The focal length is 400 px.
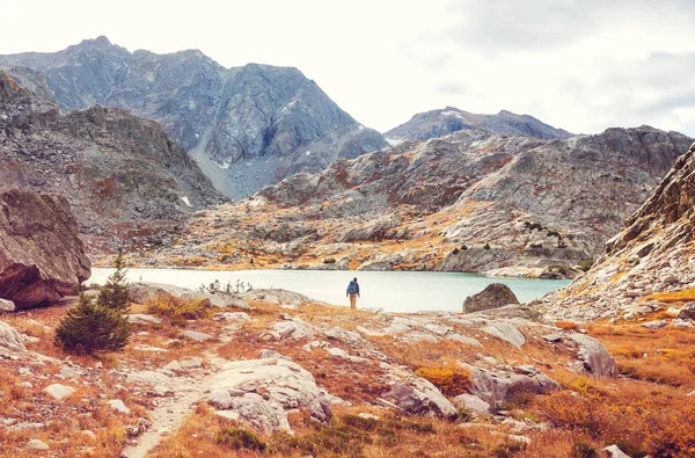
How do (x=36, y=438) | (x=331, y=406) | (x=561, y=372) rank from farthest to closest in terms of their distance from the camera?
(x=561, y=372), (x=331, y=406), (x=36, y=438)

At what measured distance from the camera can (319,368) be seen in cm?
1834

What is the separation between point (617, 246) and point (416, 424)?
61.4 meters

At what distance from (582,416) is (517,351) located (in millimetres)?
11164

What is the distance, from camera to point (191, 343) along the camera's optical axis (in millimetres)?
20031

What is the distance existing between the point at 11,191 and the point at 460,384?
109 feet

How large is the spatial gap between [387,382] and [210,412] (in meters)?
8.40

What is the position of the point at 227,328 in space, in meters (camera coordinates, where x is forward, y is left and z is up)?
(23.47, 7.07, -5.87)

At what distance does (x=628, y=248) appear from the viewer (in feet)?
188

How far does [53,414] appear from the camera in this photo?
10.1 m

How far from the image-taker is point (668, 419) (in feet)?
45.5

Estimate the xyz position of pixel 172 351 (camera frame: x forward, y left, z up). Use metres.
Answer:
(18.08, 7.97, -5.58)

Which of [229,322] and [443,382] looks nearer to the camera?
[443,382]

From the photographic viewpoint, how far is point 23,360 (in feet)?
42.3

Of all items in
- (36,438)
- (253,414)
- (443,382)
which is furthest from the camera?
(443,382)

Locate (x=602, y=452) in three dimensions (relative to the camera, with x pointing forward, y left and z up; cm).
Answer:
(1280, -821, -719)

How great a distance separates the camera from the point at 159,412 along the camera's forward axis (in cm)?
1213

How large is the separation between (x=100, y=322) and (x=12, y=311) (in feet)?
40.2

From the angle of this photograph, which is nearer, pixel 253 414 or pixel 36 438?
pixel 36 438

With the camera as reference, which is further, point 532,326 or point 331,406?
point 532,326

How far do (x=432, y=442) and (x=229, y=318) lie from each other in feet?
54.0

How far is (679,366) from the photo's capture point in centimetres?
2622

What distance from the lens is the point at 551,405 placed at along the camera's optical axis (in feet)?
55.8
